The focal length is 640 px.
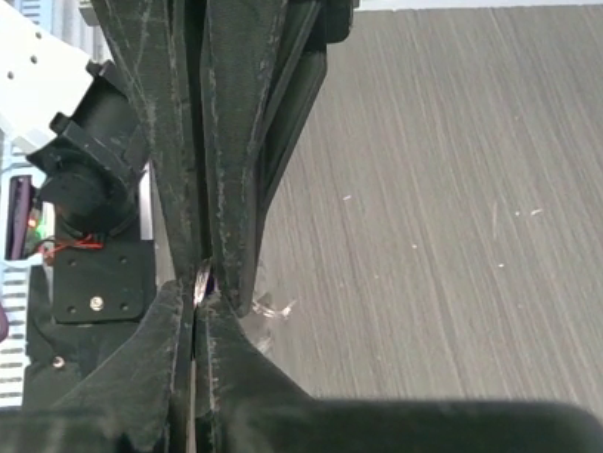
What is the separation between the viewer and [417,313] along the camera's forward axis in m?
0.528

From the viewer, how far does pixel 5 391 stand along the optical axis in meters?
0.440

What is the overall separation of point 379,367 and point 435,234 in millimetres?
130

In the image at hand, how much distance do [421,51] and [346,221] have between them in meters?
0.216

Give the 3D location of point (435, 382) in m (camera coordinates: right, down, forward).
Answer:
(0.099, 0.118, 0.504)

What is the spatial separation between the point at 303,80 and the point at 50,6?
0.540m

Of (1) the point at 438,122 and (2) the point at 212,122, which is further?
(1) the point at 438,122

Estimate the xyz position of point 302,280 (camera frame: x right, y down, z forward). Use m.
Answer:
(-0.001, 0.044, 0.524)

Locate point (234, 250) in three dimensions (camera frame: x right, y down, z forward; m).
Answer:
(-0.015, 0.005, 0.143)

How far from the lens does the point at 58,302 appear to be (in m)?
0.469

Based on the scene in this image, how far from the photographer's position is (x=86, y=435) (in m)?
0.035

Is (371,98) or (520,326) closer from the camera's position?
(520,326)

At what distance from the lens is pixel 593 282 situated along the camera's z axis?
0.569 m

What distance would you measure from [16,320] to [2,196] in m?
0.114

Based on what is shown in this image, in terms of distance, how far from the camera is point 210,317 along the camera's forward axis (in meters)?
0.120

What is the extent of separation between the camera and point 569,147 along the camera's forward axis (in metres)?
0.633

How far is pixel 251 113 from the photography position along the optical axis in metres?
0.132

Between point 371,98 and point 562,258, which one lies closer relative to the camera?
point 562,258

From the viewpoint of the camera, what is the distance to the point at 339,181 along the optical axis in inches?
22.56

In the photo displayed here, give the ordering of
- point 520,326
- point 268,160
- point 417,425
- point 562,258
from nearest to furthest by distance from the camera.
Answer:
point 417,425, point 268,160, point 520,326, point 562,258

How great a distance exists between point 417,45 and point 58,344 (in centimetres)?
45.0

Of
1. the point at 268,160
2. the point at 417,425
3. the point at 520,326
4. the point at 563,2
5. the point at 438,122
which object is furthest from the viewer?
the point at 563,2

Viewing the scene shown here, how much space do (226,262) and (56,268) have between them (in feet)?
1.249
